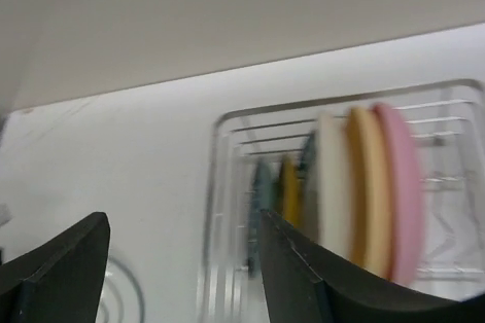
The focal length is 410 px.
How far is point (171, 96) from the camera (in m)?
0.740
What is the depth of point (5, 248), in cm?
73.6
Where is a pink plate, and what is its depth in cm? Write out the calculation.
Position in the image: (404, 162)
Endpoints: (394, 109), (411, 282)
Size in pixels = sqrt((411 - 394)^2 + (282 - 109)^2) = 174 px
Actual size: about 14.9 cm
Depth = focal length * actual size / size in pixels = 410 * 14.9 / 174 = 35.1 cm
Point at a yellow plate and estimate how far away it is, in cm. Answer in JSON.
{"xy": [370, 163], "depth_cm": 33.3}
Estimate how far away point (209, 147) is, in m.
0.658
